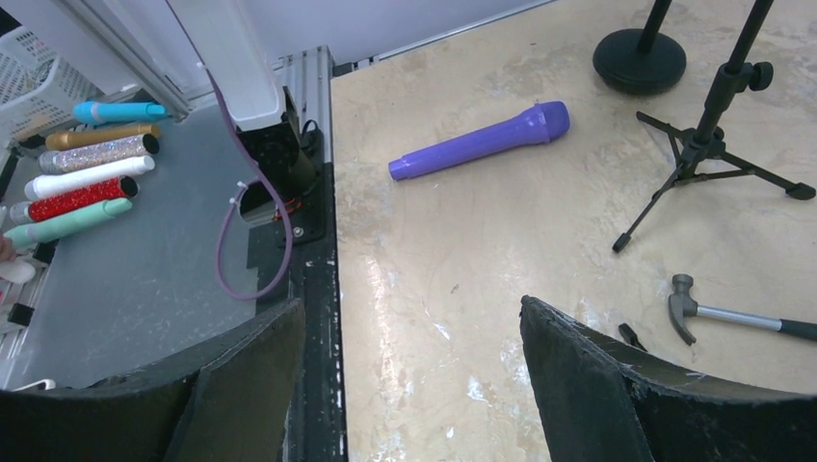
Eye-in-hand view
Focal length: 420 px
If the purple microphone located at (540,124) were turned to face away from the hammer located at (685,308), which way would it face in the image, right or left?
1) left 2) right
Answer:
1)
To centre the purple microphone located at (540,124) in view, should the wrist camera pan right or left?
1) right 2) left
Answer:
1)
